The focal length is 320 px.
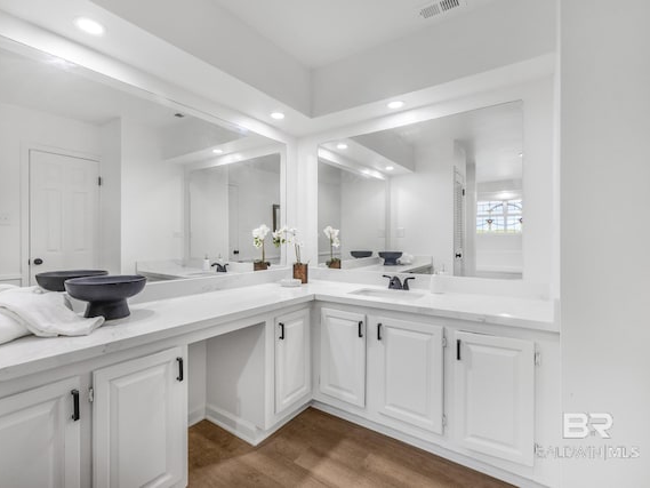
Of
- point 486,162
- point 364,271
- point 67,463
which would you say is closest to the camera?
point 67,463

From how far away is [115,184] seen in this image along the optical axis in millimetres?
1770

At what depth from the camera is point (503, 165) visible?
7.23 feet

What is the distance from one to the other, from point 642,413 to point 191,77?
2.66 metres

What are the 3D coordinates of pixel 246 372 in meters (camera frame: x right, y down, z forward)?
(-0.51, 0.82, 2.04)

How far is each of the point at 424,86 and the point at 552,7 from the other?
2.39 ft

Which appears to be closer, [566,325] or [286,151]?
[566,325]

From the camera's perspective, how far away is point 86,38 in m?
1.57

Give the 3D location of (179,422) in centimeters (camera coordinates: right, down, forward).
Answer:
(-68, 83, 146)

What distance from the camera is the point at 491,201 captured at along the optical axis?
2.25m

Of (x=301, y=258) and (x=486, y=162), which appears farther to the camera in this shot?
(x=301, y=258)

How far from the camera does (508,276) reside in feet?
7.14

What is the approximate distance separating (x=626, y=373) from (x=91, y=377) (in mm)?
1925

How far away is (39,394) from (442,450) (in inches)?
78.2

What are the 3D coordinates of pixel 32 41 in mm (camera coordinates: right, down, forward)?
(-1383, -954, 1451)

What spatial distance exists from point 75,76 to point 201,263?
1287mm

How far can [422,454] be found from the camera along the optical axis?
1.92 m

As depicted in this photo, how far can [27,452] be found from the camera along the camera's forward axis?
1.00 metres

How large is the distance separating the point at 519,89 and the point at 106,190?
8.50 feet

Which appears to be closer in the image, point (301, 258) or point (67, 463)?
point (67, 463)

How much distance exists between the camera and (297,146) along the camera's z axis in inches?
124

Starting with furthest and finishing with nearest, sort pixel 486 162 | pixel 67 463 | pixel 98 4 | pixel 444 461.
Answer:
1. pixel 486 162
2. pixel 444 461
3. pixel 98 4
4. pixel 67 463

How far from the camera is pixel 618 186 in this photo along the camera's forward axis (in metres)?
1.19
